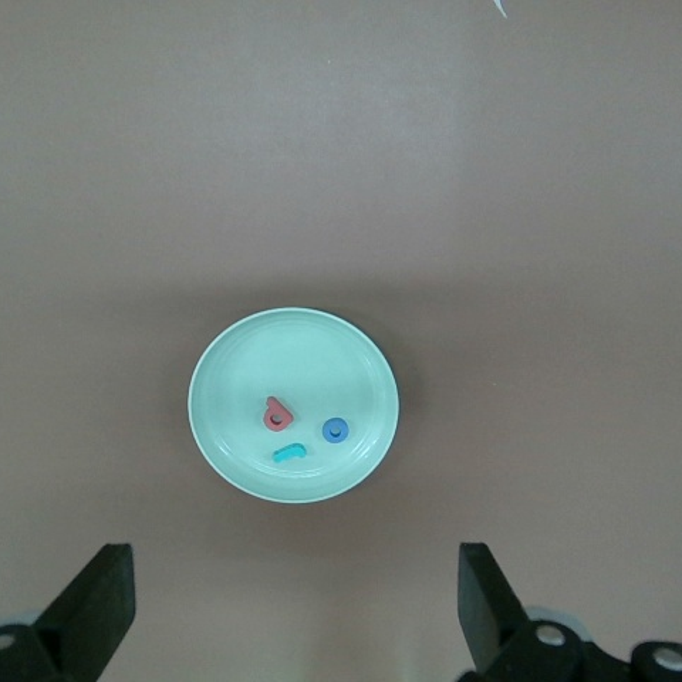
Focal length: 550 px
### Would a 79cm advance of the TCP along its approach vector fall short of the green plate near (304, 358)? Answer in JSON.
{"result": false}

